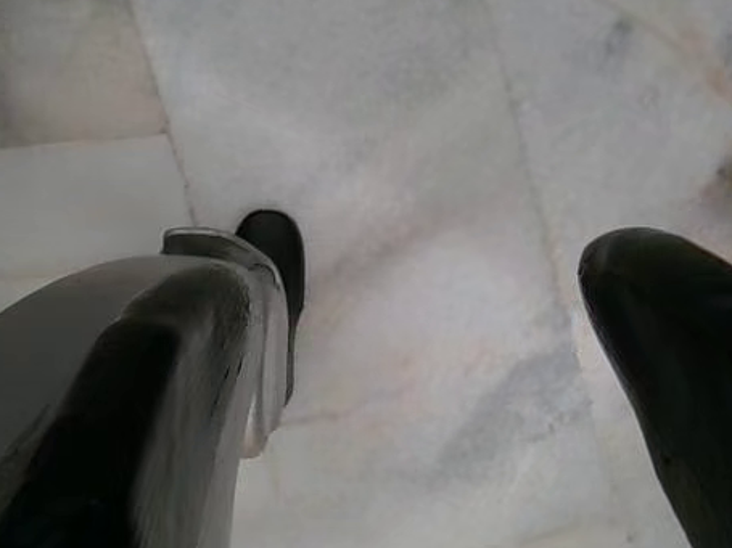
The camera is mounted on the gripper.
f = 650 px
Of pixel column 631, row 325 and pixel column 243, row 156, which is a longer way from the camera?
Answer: pixel column 243, row 156
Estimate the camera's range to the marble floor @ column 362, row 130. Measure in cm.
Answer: 63.2 cm
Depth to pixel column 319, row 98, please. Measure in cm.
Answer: 62.6 cm
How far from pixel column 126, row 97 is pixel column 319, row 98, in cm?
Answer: 18.6 cm
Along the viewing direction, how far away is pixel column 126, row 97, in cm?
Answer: 61.0 cm
